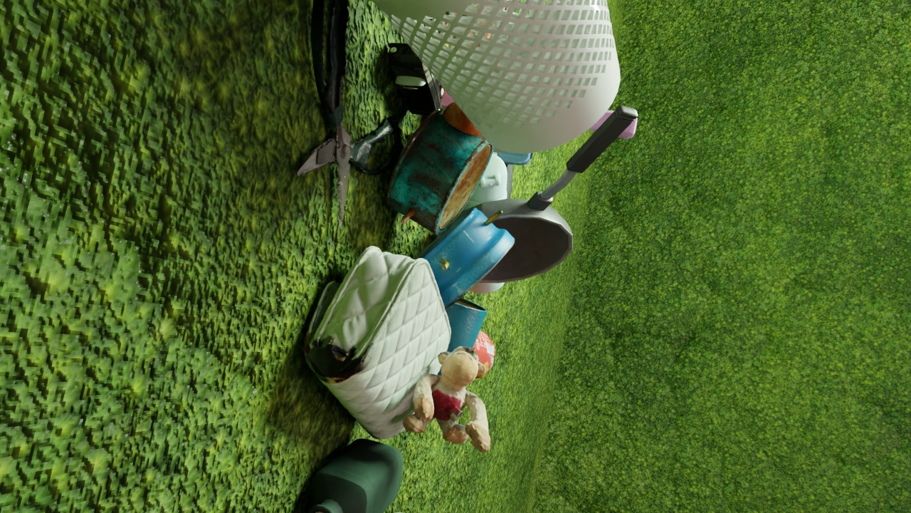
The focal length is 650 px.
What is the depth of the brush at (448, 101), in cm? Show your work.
Opposite edges: (441, 92), (636, 128)
Real size across the line of sight ~ 22.2 cm
Size in the image = sqrt((636 - 441)**2 + (128 - 92)**2) = 198 px
Depth = focal length * real size / size in the image = 650 * 22.2 / 198 = 72.9 cm
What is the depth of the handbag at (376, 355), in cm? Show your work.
Opposite edges: (426, 260), (343, 406)
Real size across the line of sight ~ 16.1 cm
Size in the image = sqrt((426 - 343)**2 + (406 - 260)**2) = 168 px
Depth = focal length * real size / size in the image = 650 * 16.1 / 168 = 62.3 cm
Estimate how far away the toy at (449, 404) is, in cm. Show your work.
Opposite edges: (458, 346), (458, 444)
Real size across the line of sight ~ 9.6 cm
Size in the image = 444 - 346 = 98 px
Depth = focal length * real size / size in the image = 650 * 9.6 / 98 = 63.7 cm
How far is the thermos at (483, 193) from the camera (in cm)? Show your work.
Opposite edges: (492, 152), (483, 293)
Real size across the line of sight ~ 20.2 cm
Size in the image = sqrt((492 - 483)**2 + (293 - 152)**2) = 141 px
Depth = focal length * real size / size in the image = 650 * 20.2 / 141 = 93.1 cm
